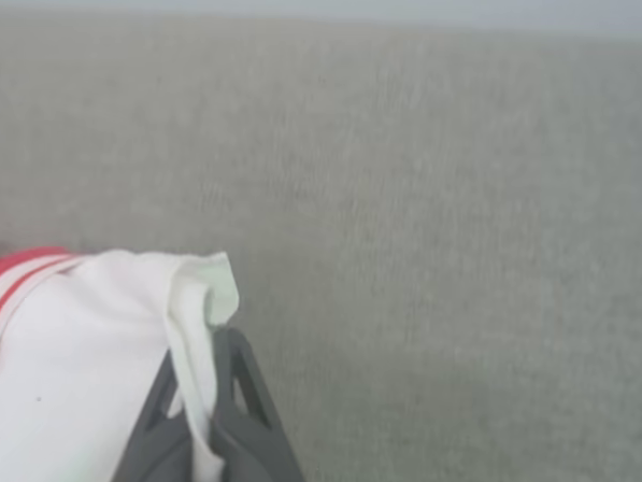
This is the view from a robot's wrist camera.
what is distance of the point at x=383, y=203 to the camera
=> ~262 millimetres.
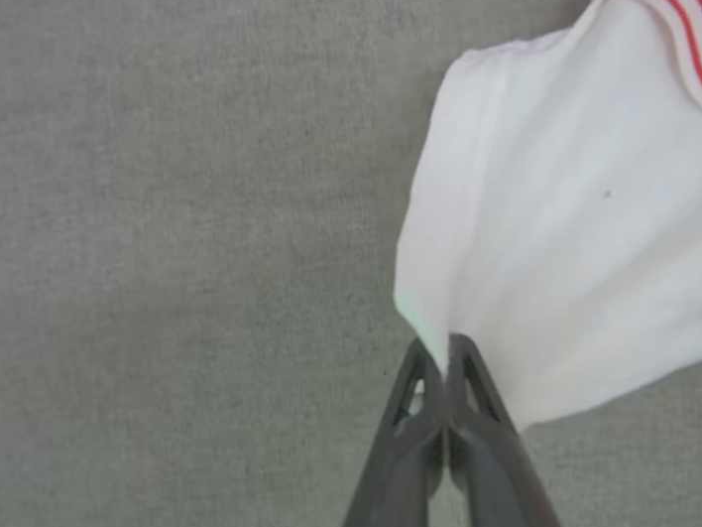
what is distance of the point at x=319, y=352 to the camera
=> ~170 millimetres.
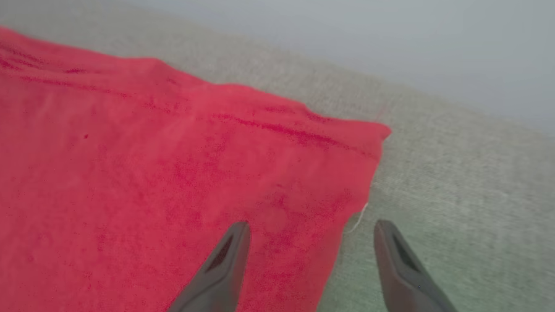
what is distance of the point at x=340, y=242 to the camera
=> ~147 millimetres.
